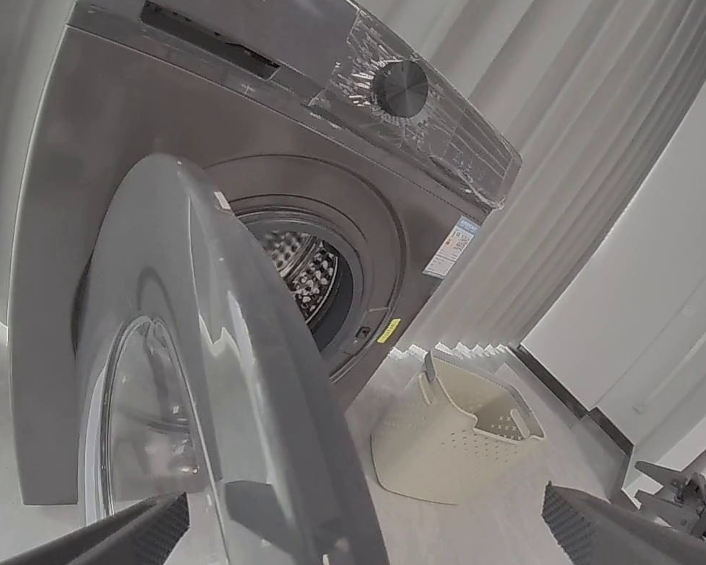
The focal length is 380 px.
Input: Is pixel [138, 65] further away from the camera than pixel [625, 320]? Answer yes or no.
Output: No.
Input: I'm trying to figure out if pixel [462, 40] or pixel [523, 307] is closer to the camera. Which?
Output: Pixel [462, 40].
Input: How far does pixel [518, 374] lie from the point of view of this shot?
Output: ~2.33 metres.
